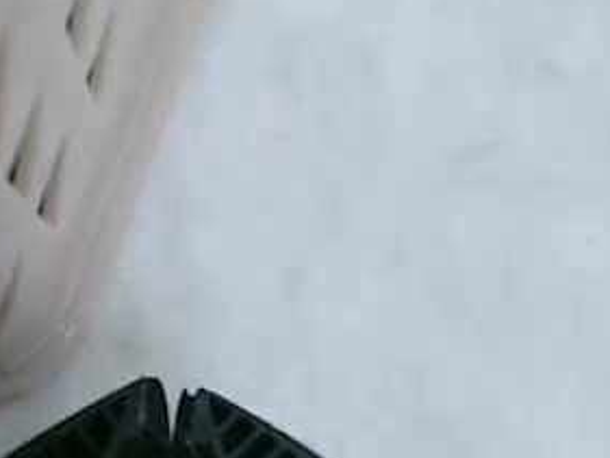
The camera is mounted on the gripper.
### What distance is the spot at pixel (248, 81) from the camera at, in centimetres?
Its depth is about 14.4 centimetres.

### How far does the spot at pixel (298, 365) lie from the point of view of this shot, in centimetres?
The spot at pixel (298, 365) sits about 13.8 centimetres away.

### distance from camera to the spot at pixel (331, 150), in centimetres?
Its depth is about 14.3 centimetres.

